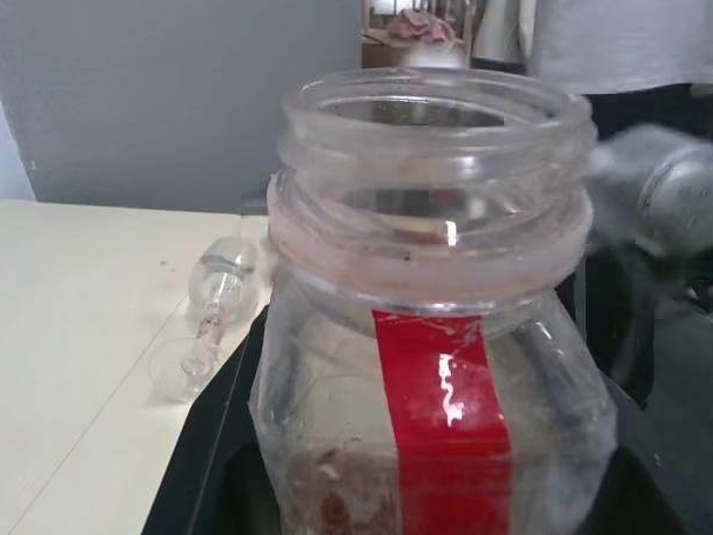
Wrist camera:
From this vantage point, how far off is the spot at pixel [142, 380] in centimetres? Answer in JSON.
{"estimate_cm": 37.3}
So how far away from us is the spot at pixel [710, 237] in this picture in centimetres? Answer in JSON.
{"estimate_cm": 24.6}
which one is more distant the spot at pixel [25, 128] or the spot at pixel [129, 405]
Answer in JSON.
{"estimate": "spot at pixel [25, 128]"}
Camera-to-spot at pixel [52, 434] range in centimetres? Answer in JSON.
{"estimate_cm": 32.7}
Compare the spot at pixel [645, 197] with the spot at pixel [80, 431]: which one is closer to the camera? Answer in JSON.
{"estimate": "spot at pixel [645, 197]"}
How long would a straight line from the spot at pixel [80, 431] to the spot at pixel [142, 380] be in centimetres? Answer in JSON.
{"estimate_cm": 5.7}
